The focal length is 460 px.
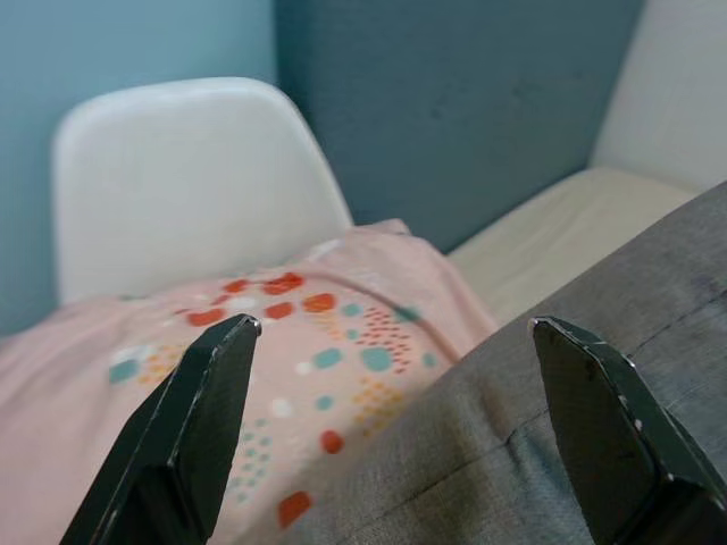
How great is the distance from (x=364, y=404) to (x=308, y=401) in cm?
5.0

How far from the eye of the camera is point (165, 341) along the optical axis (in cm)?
42.0

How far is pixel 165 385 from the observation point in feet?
0.26

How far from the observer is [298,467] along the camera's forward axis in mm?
372

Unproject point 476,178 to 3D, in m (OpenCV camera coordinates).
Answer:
(0.205, -0.177, 0.859)

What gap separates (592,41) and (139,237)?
927 mm

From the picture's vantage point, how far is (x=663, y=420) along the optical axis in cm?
7.2

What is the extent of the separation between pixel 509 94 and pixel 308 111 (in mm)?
433

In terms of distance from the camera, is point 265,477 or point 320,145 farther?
point 320,145

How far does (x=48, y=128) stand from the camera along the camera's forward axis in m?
0.43

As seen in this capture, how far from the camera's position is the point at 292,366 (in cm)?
42.0

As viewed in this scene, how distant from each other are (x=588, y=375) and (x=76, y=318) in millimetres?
472

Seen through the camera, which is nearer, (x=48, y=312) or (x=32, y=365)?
(x=32, y=365)

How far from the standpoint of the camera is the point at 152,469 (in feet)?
0.22

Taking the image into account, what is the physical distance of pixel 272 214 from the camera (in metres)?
0.56

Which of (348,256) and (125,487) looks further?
(348,256)

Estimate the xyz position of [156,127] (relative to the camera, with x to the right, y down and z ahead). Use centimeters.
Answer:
(-21.9, -15.1, 47.2)
